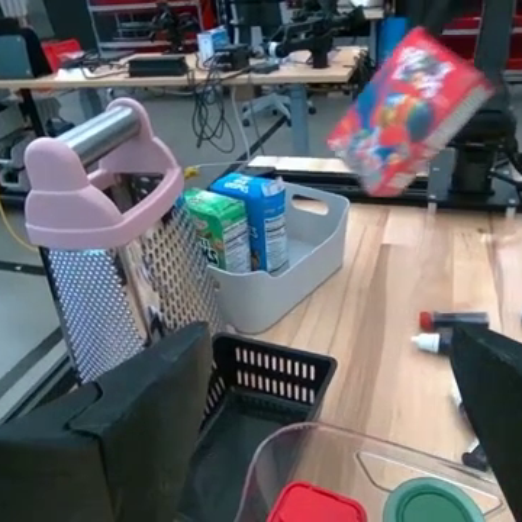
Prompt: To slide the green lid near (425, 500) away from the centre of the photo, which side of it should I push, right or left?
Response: left

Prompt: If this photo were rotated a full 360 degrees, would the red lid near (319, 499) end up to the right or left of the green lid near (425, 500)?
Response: left

